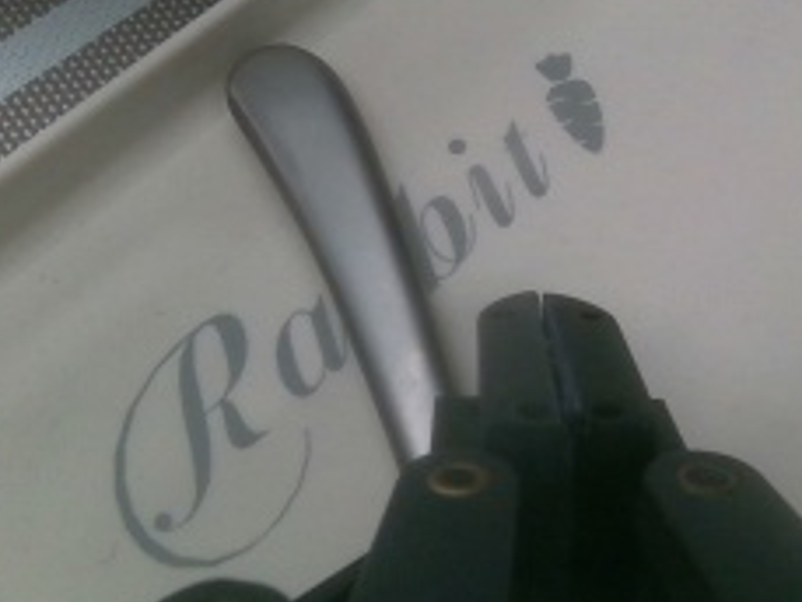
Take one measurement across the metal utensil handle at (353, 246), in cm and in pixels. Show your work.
True size ≈ 1.4 cm
Endpoints: (319, 263), (398, 225)
Size in pixels = √((398 − 319)² + (263 − 225)²) = 88 px
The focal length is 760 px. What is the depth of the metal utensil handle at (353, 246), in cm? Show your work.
Distance from the camera = focal length × true size / size in pixels = 760 × 1.4 / 88 = 12.1 cm
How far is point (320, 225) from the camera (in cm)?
11.9
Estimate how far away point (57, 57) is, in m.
0.138
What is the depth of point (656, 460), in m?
0.074
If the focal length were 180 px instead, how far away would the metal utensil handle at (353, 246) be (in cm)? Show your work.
Distance from the camera = focal length × true size / size in pixels = 180 × 1.4 / 88 = 2.9 cm
